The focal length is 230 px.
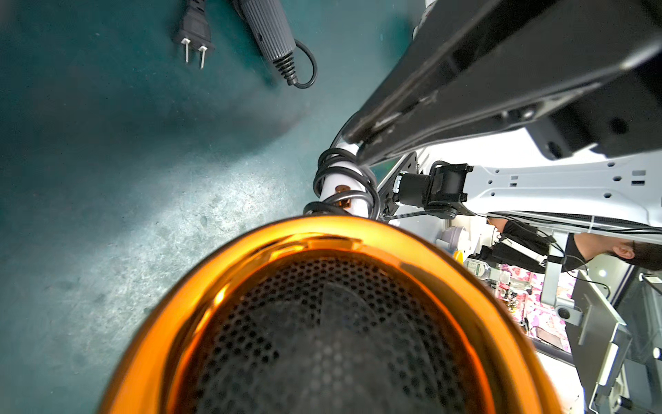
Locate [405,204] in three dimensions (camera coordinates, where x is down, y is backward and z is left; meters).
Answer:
(0.008, -0.477, -0.160)

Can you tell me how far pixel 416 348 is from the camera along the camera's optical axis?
0.200 feet

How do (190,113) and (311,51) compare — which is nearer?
(190,113)

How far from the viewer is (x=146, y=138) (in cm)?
17.7

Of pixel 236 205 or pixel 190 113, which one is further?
pixel 236 205

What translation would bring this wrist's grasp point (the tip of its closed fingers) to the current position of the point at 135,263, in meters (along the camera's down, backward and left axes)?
(-0.004, -0.087, 0.151)

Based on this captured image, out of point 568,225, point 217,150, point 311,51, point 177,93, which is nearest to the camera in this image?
point 177,93

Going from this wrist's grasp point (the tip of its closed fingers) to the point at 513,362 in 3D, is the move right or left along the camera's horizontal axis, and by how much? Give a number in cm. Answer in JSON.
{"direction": "right", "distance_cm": 4.1}

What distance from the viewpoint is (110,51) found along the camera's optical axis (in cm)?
15.6

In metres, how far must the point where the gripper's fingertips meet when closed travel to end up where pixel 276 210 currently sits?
0.19

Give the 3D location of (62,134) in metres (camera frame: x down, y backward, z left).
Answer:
(-0.039, -0.145, 0.166)

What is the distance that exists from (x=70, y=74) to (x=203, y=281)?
0.582 ft

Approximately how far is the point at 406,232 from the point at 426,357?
3.2cm

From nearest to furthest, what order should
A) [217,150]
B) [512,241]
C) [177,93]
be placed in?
1. [177,93]
2. [217,150]
3. [512,241]

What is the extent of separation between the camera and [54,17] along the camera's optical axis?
137mm

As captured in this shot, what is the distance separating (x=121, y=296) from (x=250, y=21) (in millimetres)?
234

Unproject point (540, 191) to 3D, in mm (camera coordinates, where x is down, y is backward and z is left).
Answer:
(-11, -324, -297)

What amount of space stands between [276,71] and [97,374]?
0.29m

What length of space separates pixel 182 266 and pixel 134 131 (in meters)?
0.11

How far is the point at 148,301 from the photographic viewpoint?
19.2 cm

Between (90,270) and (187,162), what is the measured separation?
0.319 ft

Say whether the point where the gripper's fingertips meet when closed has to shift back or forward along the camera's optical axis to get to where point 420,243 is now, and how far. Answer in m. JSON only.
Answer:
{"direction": "back", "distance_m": 0.024}

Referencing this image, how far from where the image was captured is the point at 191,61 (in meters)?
0.19

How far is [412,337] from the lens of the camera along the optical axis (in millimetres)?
62

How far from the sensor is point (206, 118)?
205mm

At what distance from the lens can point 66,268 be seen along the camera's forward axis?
15.5 centimetres

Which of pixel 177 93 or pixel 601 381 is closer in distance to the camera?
pixel 177 93
